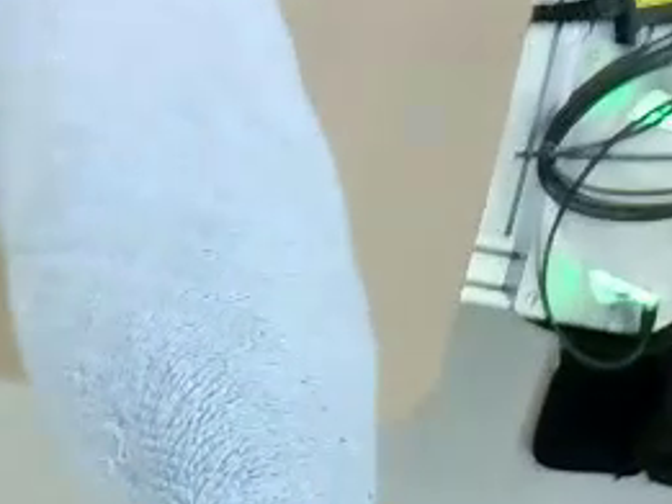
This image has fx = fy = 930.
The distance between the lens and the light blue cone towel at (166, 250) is 0.153 metres.
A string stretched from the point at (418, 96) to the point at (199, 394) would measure 0.452 metres.
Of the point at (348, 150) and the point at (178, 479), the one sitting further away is the point at (348, 150).
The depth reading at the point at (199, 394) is 0.141 metres.
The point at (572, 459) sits 1.719 metres from the camera.
